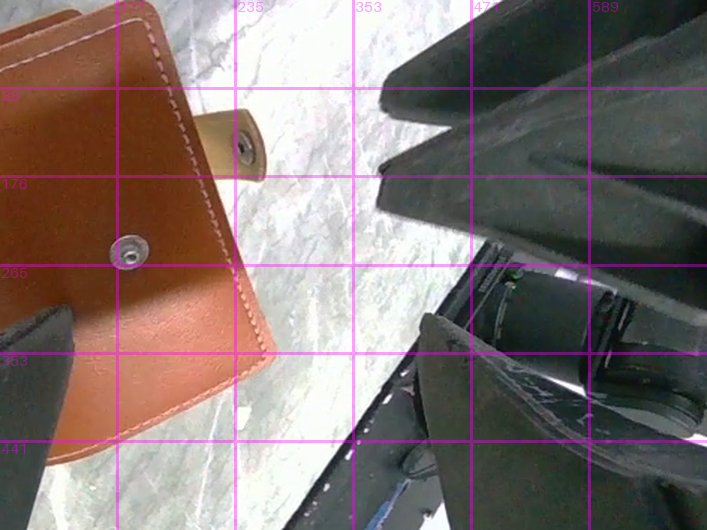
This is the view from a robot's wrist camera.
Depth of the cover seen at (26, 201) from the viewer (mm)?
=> 133 mm
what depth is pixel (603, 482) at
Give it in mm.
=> 71 mm
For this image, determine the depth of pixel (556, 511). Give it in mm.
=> 82 mm
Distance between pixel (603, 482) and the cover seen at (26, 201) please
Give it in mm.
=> 121 mm
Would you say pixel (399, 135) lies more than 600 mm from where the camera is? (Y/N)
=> N
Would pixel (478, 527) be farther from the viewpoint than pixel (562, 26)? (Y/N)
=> N
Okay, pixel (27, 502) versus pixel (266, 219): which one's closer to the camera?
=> Pixel (27, 502)
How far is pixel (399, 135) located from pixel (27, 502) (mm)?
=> 237 mm
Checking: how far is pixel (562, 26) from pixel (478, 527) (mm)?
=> 124 mm
